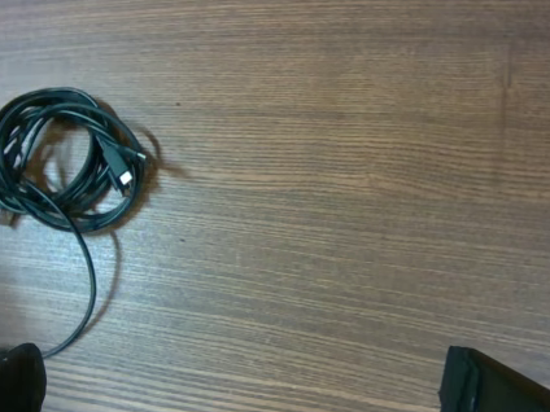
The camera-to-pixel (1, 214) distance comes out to 30 cm.
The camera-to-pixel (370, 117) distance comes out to 27 cm.
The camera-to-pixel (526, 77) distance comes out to 26 cm.
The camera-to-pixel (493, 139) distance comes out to 26 cm.
